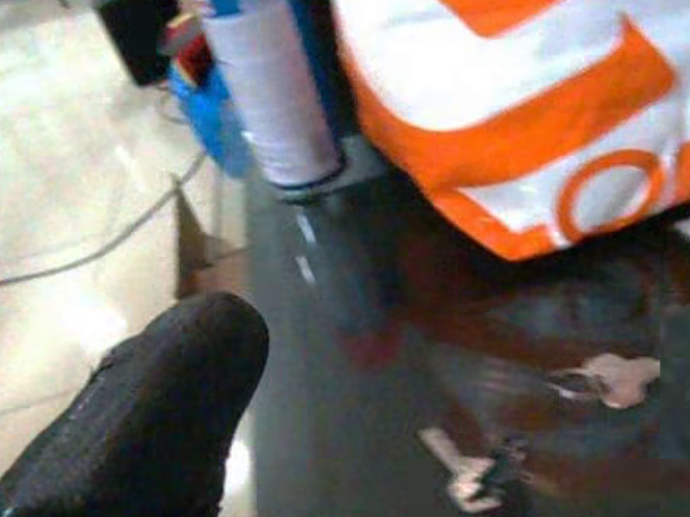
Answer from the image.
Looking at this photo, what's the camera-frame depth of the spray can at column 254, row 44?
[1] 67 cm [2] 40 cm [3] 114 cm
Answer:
[2] 40 cm
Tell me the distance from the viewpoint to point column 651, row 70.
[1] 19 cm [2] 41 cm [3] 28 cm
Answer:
[3] 28 cm
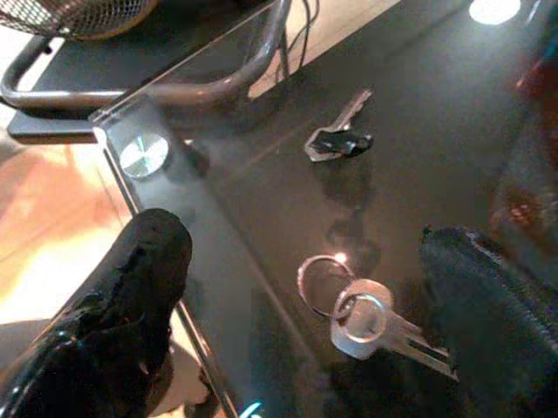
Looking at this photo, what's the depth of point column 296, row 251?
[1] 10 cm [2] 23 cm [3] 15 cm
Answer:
[3] 15 cm
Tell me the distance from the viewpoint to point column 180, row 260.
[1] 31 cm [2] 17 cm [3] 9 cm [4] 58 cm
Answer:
[3] 9 cm
